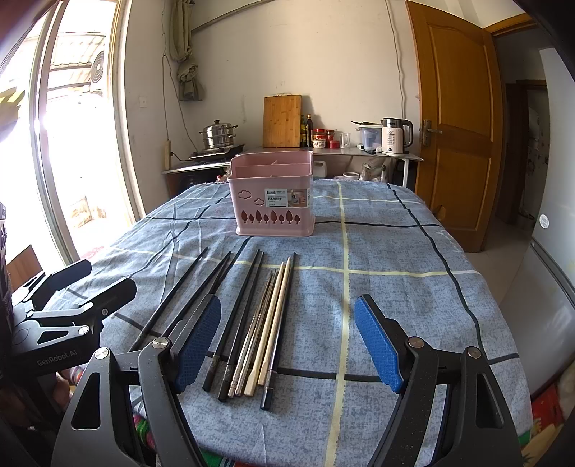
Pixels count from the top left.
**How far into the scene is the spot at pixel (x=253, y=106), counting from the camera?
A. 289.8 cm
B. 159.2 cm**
B. 159.2 cm

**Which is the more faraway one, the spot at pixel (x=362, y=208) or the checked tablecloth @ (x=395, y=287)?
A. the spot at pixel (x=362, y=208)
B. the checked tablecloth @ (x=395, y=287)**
A. the spot at pixel (x=362, y=208)

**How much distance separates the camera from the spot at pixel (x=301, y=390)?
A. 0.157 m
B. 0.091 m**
A. 0.157 m

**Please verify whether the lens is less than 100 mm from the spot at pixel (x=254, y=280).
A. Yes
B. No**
B. No

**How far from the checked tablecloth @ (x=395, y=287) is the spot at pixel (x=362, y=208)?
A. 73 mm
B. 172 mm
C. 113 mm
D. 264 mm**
D. 264 mm

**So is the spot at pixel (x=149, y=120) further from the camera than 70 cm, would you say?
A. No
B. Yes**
B. Yes

